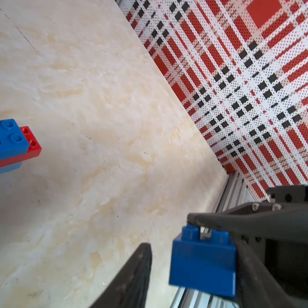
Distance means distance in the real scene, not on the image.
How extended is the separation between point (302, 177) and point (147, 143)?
53.8cm

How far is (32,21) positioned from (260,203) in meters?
0.468

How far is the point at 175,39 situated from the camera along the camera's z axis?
0.600m

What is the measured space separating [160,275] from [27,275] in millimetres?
174

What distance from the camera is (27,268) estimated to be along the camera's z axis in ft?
0.724

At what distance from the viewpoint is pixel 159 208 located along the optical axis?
0.352 m

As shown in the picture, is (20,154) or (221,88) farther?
(221,88)

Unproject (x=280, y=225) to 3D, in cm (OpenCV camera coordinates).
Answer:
(7.4, 3.9, 8.9)

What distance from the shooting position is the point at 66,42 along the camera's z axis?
397mm

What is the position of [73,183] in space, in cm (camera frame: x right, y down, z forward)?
(-11.1, 4.1, 28.5)

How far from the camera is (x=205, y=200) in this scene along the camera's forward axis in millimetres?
450

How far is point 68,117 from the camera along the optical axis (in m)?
0.327

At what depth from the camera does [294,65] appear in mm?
424

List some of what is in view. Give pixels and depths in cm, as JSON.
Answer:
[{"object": "small dark-blue brick", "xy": [202, 263], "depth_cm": 8.6}]

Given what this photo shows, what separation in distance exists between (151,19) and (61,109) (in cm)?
49.8

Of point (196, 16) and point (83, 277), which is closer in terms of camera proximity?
point (83, 277)

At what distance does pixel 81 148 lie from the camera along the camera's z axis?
315 mm
